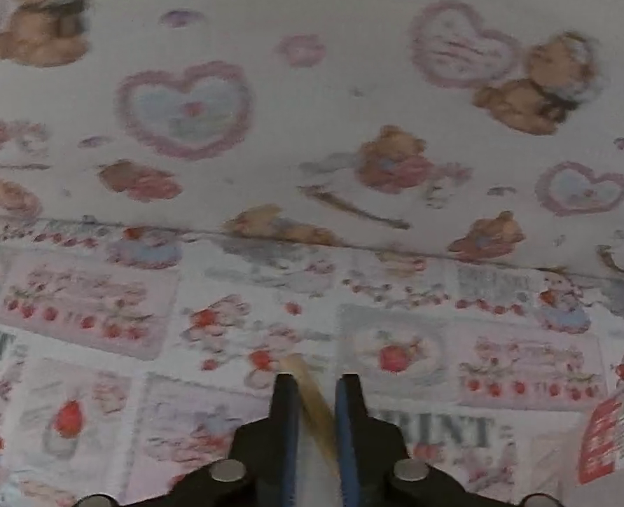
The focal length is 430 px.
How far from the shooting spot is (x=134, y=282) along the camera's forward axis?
14.9cm

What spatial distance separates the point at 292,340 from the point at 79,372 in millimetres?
75

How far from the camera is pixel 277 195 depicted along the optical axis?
5.52 inches

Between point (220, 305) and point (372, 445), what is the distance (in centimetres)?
7.9

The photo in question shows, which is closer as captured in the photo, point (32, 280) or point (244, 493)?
point (244, 493)

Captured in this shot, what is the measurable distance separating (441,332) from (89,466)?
0.425 ft

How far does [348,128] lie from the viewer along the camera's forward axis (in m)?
0.116

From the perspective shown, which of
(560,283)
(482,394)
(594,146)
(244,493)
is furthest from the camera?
(560,283)

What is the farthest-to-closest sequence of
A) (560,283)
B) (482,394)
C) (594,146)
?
(560,283), (482,394), (594,146)

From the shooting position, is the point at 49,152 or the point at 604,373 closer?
the point at 49,152

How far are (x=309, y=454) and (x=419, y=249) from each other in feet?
0.281

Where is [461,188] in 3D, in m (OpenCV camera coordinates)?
(0.049, -0.022, 0.133)

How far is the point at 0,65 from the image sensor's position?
0.292 ft

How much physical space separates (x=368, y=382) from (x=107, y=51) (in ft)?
0.413

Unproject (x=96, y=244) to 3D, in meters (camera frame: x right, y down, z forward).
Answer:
(-0.086, -0.004, 0.157)

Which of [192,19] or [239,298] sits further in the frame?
[239,298]

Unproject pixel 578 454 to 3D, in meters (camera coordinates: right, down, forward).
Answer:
(0.092, 0.068, 0.115)

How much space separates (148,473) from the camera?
11.1cm

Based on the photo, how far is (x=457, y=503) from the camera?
67 mm

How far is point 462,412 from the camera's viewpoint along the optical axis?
0.436ft

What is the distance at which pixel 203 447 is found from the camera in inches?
4.65

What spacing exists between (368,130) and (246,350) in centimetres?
8.0

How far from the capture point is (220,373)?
0.133 metres
